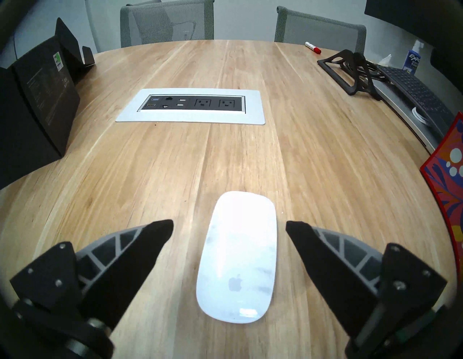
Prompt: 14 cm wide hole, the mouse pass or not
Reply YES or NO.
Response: YES

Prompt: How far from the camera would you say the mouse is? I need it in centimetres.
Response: 12.1 cm

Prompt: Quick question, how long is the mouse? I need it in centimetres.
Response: 11.1 cm

